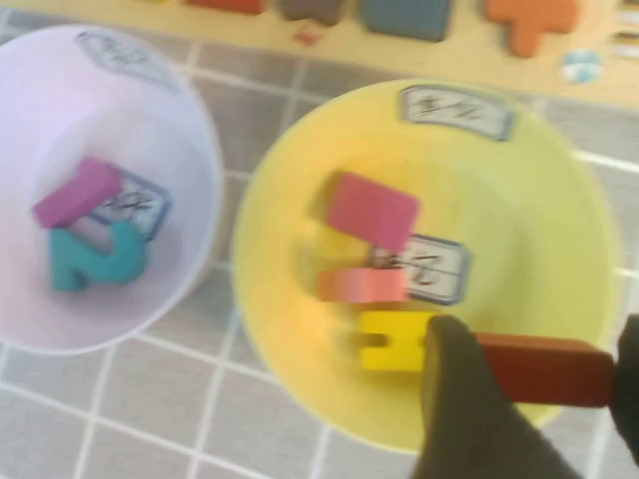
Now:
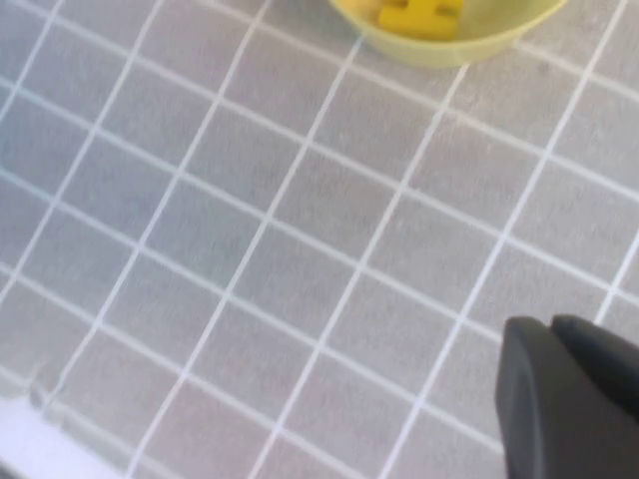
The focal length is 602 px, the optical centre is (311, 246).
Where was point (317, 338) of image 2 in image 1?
out of view
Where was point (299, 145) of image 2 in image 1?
out of view
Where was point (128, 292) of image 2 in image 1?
out of view
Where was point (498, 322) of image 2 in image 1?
out of view
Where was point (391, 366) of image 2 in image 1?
out of view
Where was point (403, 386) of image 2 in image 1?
out of view
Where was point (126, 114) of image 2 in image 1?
out of view
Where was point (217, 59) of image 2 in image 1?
[185, 406]
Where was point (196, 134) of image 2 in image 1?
out of view
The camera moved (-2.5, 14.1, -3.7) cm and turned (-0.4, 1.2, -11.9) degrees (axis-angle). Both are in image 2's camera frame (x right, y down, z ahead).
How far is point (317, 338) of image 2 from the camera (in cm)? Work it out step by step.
Match in image 1: out of view, so can't triangulate
Depth ≈ 26.7 cm
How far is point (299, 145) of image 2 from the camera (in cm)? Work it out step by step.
Match in image 1: out of view, so can't triangulate
Depth ≈ 27.8 cm
